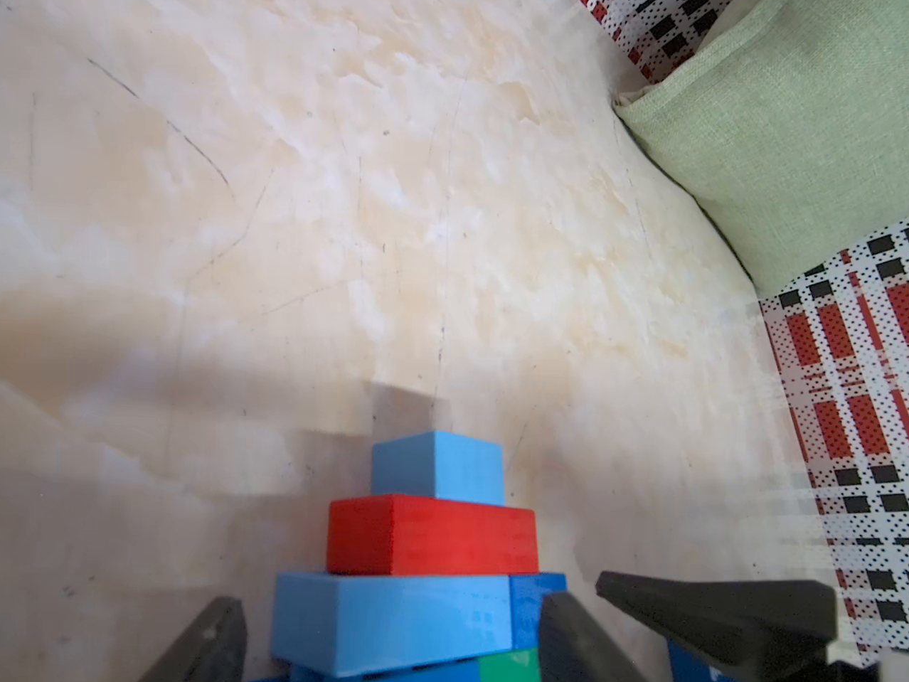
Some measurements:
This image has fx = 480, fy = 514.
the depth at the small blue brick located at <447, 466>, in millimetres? Depth: 146 mm.
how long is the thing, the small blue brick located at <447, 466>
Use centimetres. I'd put the small blue brick located at <447, 466> at 4.4 cm.
